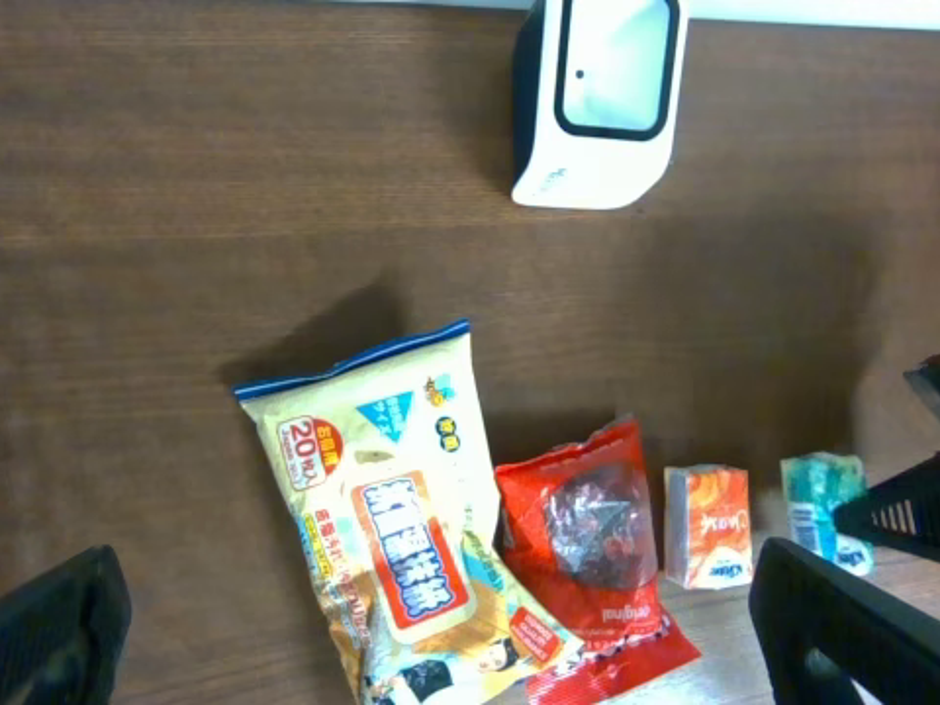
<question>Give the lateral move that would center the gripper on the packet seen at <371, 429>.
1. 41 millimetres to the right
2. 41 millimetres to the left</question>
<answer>2</answer>
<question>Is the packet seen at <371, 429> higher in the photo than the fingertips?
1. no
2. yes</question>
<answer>2</answer>
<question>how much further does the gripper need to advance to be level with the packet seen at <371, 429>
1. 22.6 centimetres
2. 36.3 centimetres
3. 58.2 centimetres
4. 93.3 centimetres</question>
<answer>1</answer>
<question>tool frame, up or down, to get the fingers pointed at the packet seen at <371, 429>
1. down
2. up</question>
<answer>1</answer>
